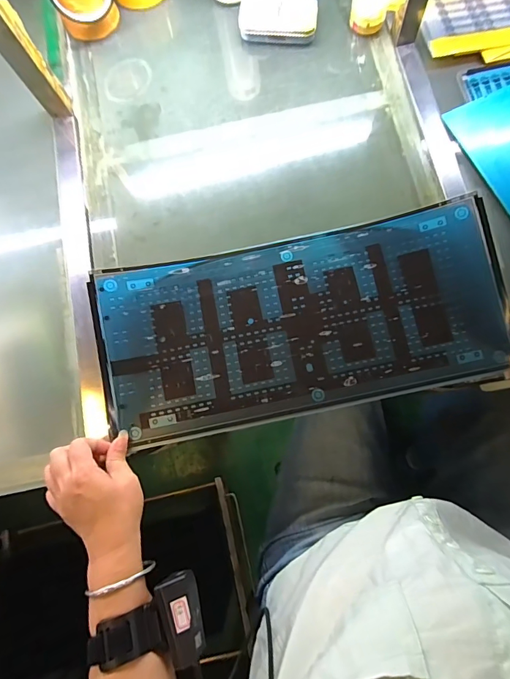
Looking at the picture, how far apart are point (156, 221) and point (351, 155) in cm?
28.0

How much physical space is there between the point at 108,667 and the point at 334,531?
0.259 meters

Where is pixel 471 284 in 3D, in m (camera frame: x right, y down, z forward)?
(0.265, -0.068, 0.443)

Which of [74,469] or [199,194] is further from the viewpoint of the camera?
[199,194]

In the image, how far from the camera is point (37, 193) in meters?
0.527

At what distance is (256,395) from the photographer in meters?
0.455

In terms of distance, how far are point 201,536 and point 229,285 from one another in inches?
28.39

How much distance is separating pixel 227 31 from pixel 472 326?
21.43 inches

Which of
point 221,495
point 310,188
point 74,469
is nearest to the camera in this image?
point 74,469

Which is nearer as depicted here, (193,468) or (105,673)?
(105,673)

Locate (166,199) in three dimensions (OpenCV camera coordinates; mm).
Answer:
(-118, -191, 517)

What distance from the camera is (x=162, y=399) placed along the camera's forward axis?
0.463 meters

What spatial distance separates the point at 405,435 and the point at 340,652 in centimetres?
89.1

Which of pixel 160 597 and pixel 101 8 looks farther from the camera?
pixel 101 8

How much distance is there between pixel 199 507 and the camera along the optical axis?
0.949 metres

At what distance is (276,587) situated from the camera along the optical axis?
462 millimetres

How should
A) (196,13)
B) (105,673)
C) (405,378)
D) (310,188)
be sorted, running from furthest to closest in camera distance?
(196,13), (310,188), (405,378), (105,673)

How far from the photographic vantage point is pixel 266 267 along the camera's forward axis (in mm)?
481

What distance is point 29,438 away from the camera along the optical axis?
497mm

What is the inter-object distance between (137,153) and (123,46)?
189mm

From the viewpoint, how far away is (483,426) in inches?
25.64

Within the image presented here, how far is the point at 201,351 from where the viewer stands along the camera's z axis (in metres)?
0.470

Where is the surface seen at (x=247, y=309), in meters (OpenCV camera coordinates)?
(-0.008, -0.039, 0.475)
